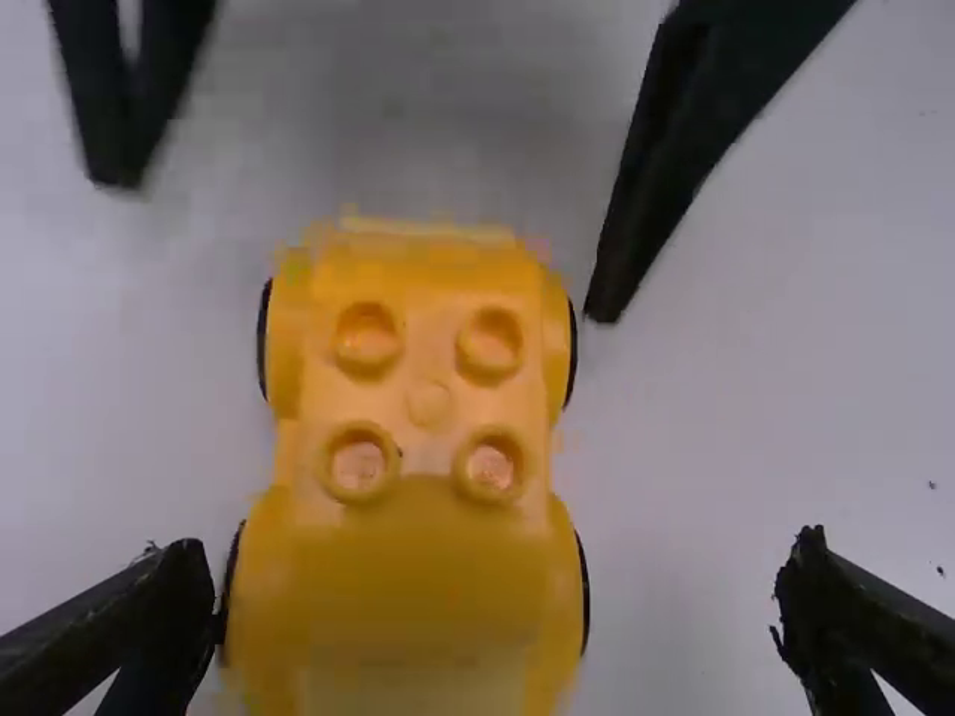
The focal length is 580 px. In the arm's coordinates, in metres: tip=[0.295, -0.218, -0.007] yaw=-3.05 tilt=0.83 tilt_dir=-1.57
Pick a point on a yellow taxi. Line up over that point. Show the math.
Yellow taxi: pixel (424, 448)
Spot straight below the gripper: (493, 574)
Gap right in the picture ≈ -0.012 m
Gap up in the picture ≈ 0.016 m
Picture right, in the arm's axes = (cos(yaw), sin(yaw)) = (cos(-3.05), sin(-3.05)) = (-0.996, -0.091)
Picture up, in the arm's axes = (-sin(yaw), cos(yaw)) = (0.091, -0.996)
Move = gap right × picture right + gap up × picture up = -0.012 × (-0.996, -0.091) + 0.016 × (0.091, -0.996) = (0.013, -0.015) m
Target = tip + move = (0.295, -0.218) + (0.013, -0.015) = (0.308, -0.233) m
Distance to move = √(0.013² + (-0.015)²) = 0.01985 m
Lined up already (within 0.02 m)? 0.01985 < 0.02, so yes
